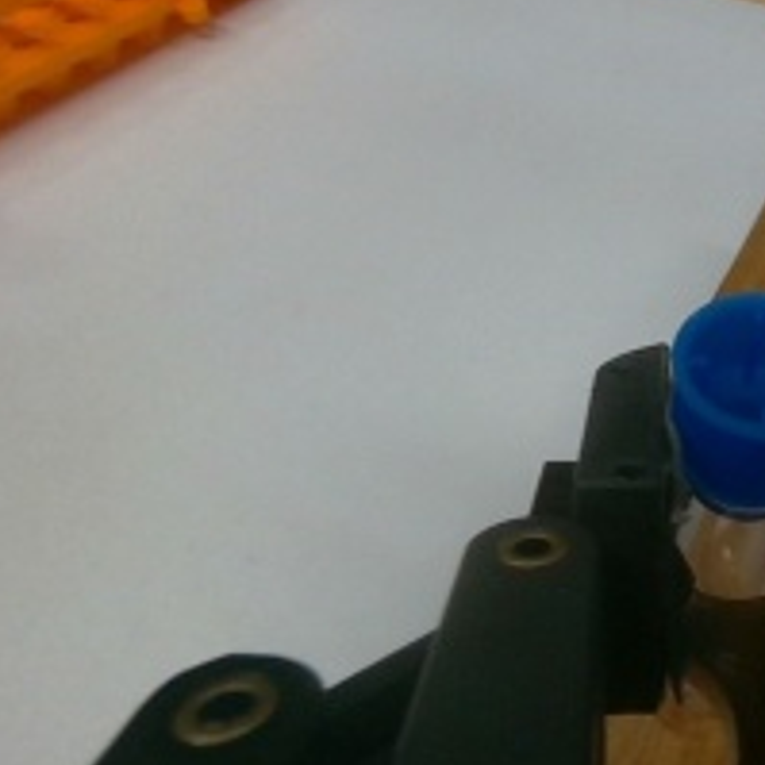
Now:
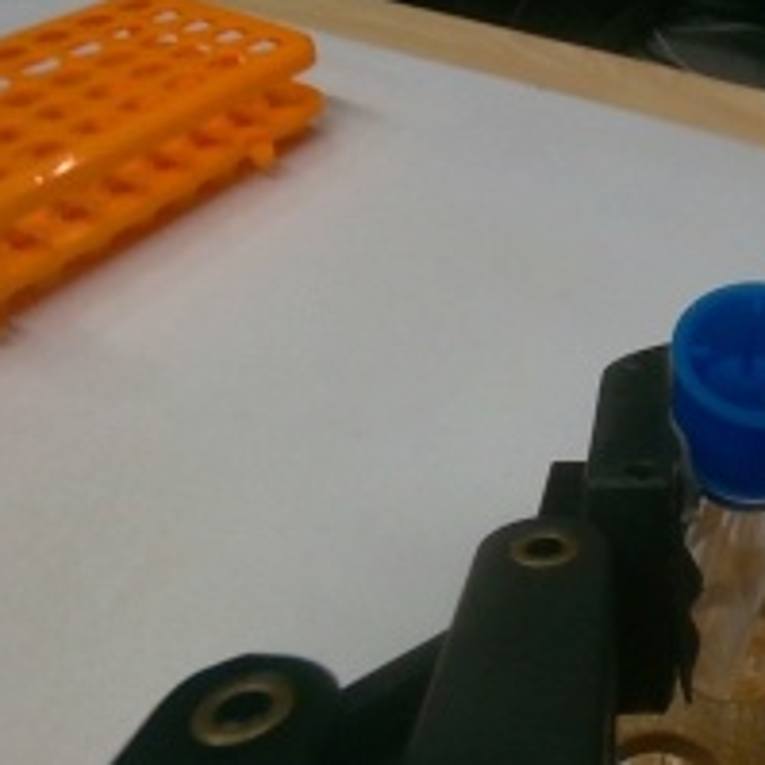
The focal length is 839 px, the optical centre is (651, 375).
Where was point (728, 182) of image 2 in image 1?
[726, 40]
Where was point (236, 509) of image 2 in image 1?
[157, 399]
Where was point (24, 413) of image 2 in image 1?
out of view
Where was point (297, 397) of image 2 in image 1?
[231, 275]
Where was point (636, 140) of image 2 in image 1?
out of view
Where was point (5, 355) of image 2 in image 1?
out of view
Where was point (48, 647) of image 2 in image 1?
out of view
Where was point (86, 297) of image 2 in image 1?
out of view
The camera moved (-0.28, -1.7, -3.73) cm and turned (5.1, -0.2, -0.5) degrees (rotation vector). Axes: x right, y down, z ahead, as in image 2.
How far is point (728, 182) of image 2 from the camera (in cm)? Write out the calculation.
Same point in image 1: (726, 40)
Lens distortion: small
Without the rotation = (726, 40) rotated by (-5.1, 0.2, 0.5) degrees = (729, 124)
Parallax in y = 124 - 182 = -58 px
Pixels from centre = 124 - 375 = -251 px
Depth = (focal length × move down - pixels from centre × move ahead) / parallax = (839 × (-1.7) - (-251) × (-3.73)) / (-58) = (-1426.3 - 936.23) / (-58) = -2362.53 / (-58) = 40.7 cm
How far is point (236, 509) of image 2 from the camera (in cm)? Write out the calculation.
Same point in image 1: (157, 399)
Lens distortion: small
Without the rotation = (157, 399) rotated by (-5.1, 0.2, 0.5) degrees = (157, 470)
Parallax in x = 157 - 236 = -79 px
Pixels from centre = 157 - 651 = -494 px
Depth = (focal length × move right - pixels from centre × move ahead) / parallax = (839 × (-0.28) - (-494) × (-3.73)) / (-79) = (-234.92 - 1842.62) / (-79) = -2077.54 / (-79) = 26.3 cm
